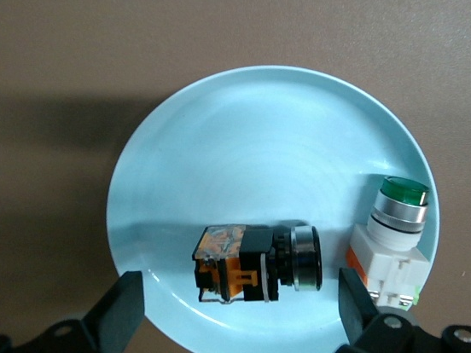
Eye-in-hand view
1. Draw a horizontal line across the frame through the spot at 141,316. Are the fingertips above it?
yes
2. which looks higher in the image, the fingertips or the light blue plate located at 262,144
the light blue plate located at 262,144
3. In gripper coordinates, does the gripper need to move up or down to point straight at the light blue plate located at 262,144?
up
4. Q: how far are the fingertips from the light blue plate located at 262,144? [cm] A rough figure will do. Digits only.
7
